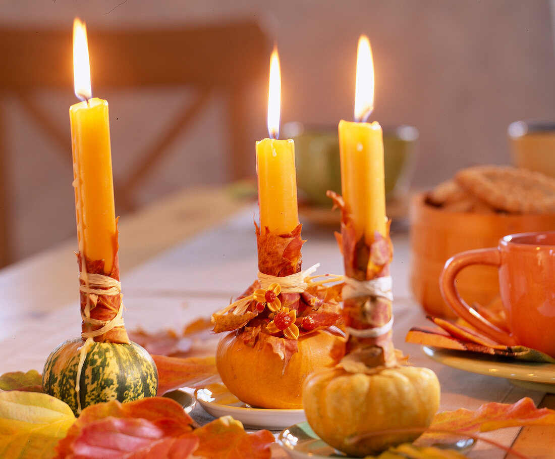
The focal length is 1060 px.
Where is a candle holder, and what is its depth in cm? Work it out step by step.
Position in the image: (369, 360)
Edge pixels: (336, 194), (373, 454)
Size in the image = sqrt((373 - 336)**2 + (454 - 194)**2) = 263 px
Actual size ~ 15.9 cm
Depth = focal length * actual size / size in the image = 1060 * 15.9 / 263 = 64.1 cm
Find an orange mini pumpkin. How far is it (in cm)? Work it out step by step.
Position in the image: (270, 370)
Edge pixels: (221, 377), (342, 355)
Size in the image = sqrt((342 - 221)**2 + (377 - 355)**2) = 123 px
Actual size ~ 8.5 cm
Depth = focal length * actual size / size in the image = 1060 * 8.5 / 123 = 73.3 cm
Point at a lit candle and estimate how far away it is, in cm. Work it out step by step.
Position in the image: (92, 163)
Edge pixels: (76, 18), (105, 272)
Size in the image = sqrt((105 - 76)**2 + (272 - 18)**2) = 256 px
Actual size ~ 17.0 cm
Depth = focal length * actual size / size in the image = 1060 * 17.0 / 256 = 70.4 cm
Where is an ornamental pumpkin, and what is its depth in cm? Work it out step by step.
Position in the image: (370, 406)
Edge pixels: (306, 413), (439, 399)
Size in the image = sqrt((439 - 306)**2 + (413 - 399)**2) = 134 px
Actual size ~ 8.0 cm
Depth = focal length * actual size / size in the image = 1060 * 8.0 / 134 = 63.3 cm
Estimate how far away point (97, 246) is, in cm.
70.8
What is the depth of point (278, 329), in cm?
73.1
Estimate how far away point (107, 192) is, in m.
0.708
